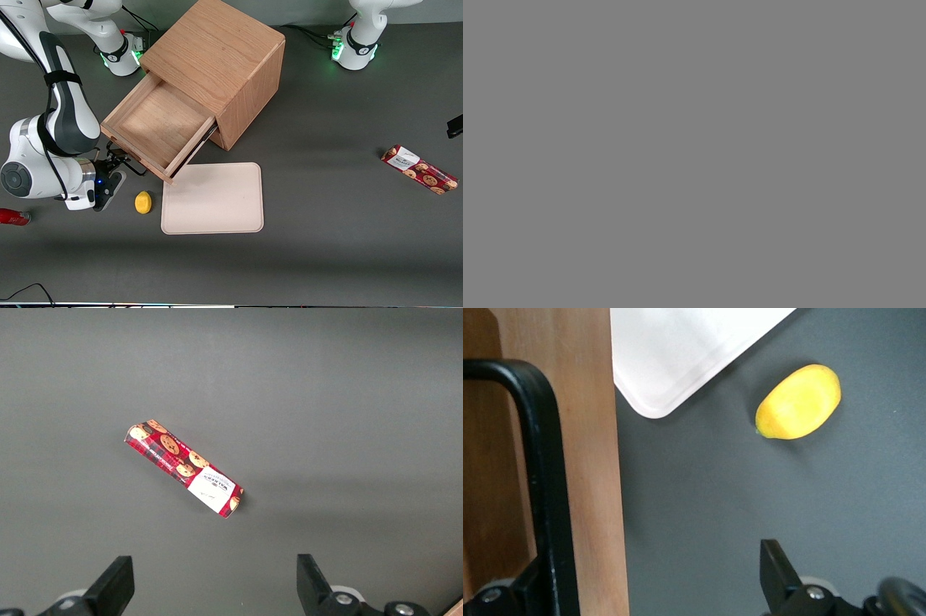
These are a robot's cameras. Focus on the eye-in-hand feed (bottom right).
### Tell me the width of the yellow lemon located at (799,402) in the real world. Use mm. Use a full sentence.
The span of the yellow lemon located at (799,402) from edge to edge is 54 mm.

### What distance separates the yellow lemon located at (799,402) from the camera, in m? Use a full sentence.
The estimated depth of the yellow lemon located at (799,402) from the camera is 0.289 m.

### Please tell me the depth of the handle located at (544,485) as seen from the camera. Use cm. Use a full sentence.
The estimated depth of the handle located at (544,485) from the camera is 10.6 cm.

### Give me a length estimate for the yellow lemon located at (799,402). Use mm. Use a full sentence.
The object referred to as the yellow lemon located at (799,402) is roughly 83 mm long.

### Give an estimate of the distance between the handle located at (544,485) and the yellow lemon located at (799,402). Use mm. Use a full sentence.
The actual distance between the handle located at (544,485) and the yellow lemon located at (799,402) is close to 241 mm.

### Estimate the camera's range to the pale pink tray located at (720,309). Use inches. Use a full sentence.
The z-distance from the camera to the pale pink tray located at (720,309) is 13.0 in.

